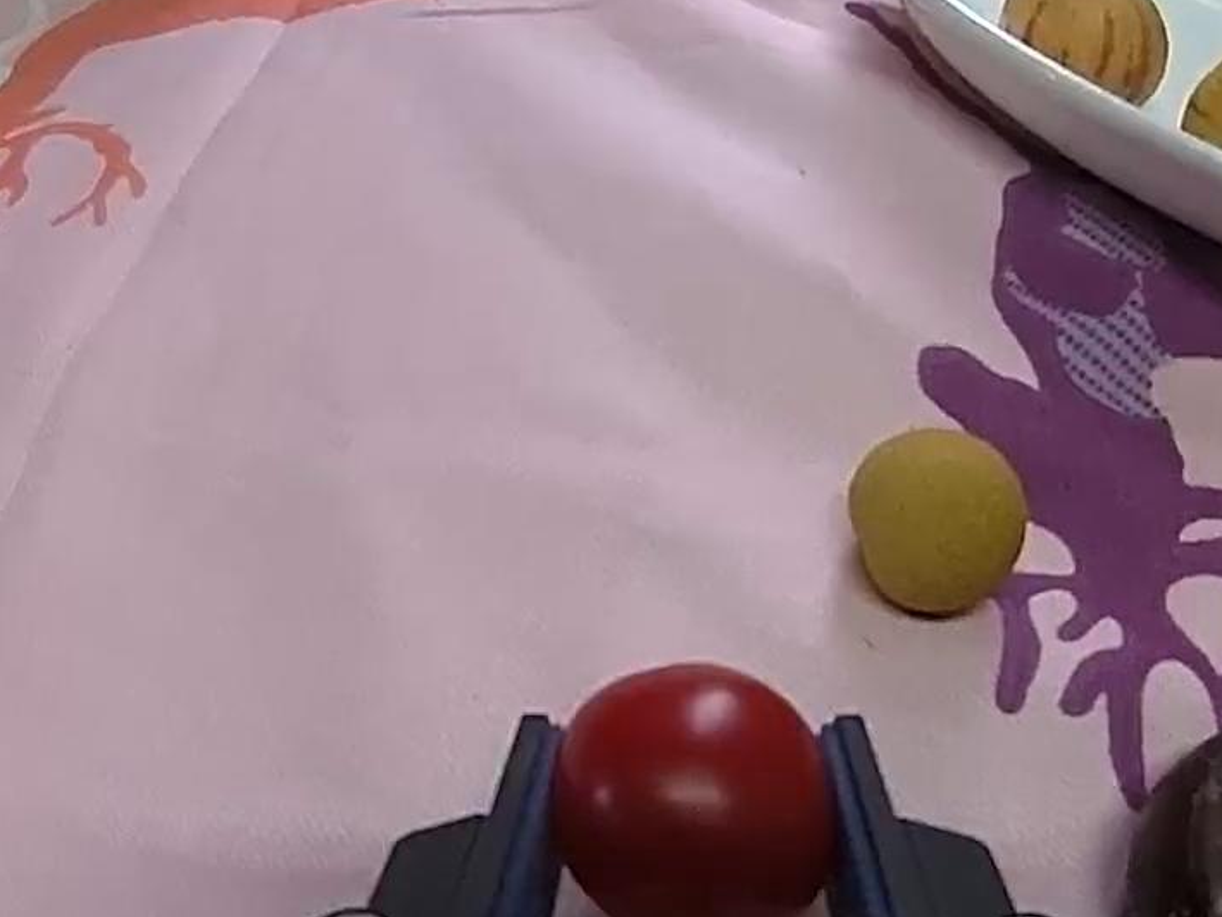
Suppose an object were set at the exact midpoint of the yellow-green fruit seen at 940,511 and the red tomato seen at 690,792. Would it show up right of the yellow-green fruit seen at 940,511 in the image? No.
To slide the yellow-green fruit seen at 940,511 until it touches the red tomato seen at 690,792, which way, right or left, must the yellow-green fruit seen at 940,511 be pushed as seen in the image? Left.
